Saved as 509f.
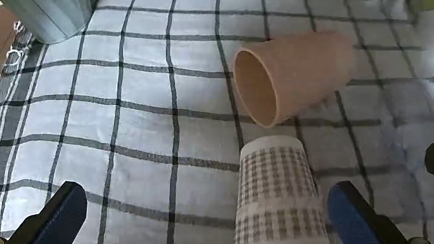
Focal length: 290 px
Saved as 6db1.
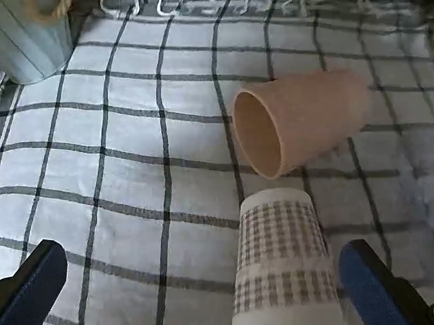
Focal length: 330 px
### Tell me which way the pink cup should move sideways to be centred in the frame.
Left

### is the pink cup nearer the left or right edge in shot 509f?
Right

